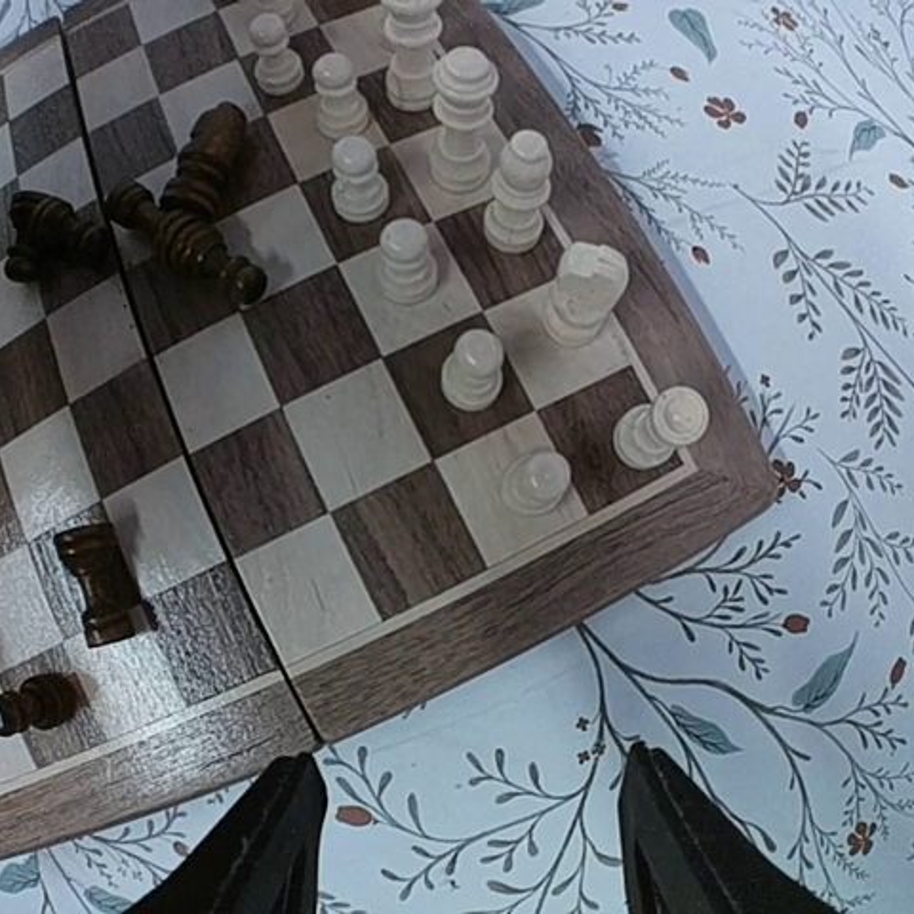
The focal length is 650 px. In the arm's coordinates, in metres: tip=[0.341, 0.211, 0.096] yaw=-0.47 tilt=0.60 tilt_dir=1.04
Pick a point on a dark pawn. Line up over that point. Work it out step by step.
Dark pawn: pixel (44, 703)
Spot straight below the gripper: (457, 699)
Error right in the image ≈ -0.113 m
Error up in the image ≈ -0.006 m
Image right, in the arm's axes = (cos(yaw), sin(yaw)) = (cos(-0.47), sin(-0.47)) = (0.892, -0.453)
Image up, in the arm's axes = (-sin(yaw), cos(yaw)) = (0.453, 0.892)
Move = error right × image right + error up × image up = -0.113 × (0.892, -0.453) + (-0.006) × (0.453, 0.892) = (-0.104, 0.046) m
Target = tip + move = (0.341, 0.211) + (-0.104, 0.046) = (0.237, 0.257) m
Length of the move = √((-0.104)² + 0.046²) = 0.114 m
Already lined up (within 0.02 m)? 0.114 ≥ 0.02, so no
